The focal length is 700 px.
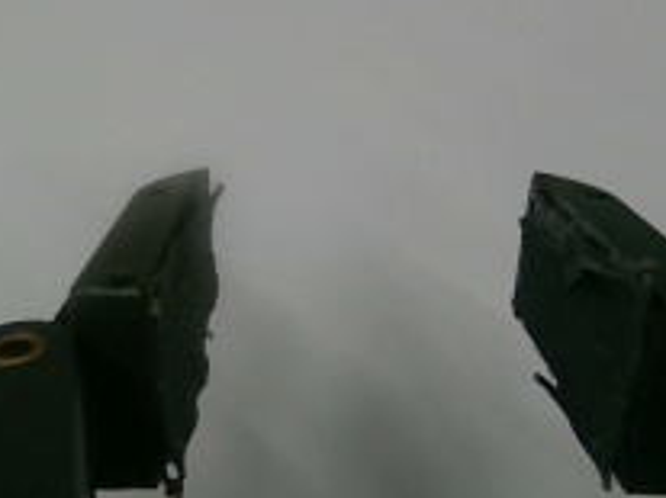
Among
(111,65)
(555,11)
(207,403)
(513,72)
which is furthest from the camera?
(555,11)

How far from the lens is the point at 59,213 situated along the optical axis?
17.5cm

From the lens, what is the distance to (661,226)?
19.9 centimetres

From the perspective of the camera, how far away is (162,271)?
74 millimetres

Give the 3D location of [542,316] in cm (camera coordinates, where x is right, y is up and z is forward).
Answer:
(2.8, -0.9, 9.6)

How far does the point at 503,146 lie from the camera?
0.209m

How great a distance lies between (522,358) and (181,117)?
113mm

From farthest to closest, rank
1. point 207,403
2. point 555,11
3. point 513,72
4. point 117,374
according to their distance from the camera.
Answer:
point 555,11, point 513,72, point 207,403, point 117,374

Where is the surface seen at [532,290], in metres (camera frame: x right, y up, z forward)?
(0.027, -0.006, 0.099)

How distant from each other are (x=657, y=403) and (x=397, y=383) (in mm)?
89

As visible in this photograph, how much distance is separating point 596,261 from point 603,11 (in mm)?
203

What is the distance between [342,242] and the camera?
0.182 metres

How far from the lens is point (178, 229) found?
8.2 cm

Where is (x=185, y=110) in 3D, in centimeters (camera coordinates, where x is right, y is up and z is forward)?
(-4.3, 4.0, 20.0)

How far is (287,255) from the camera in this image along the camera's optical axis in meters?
0.178

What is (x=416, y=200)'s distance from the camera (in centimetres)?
19.3

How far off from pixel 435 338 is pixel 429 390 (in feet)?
0.043

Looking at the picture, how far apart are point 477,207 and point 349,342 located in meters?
0.056

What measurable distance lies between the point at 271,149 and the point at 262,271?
4.0 centimetres

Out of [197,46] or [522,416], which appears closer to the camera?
[522,416]

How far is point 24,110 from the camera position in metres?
0.192

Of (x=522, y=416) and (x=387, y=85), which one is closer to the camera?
(x=522, y=416)

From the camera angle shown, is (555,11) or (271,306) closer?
(271,306)
